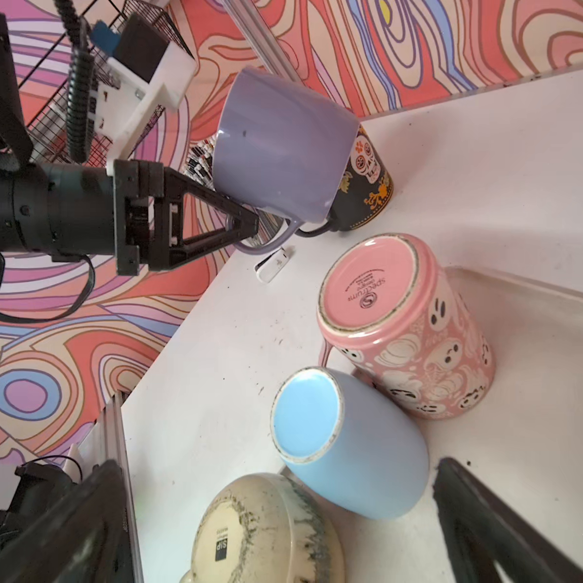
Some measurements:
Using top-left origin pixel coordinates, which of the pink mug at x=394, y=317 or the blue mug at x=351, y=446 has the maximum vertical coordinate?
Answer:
the blue mug
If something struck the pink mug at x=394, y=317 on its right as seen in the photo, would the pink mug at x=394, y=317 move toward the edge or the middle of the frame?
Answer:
the middle
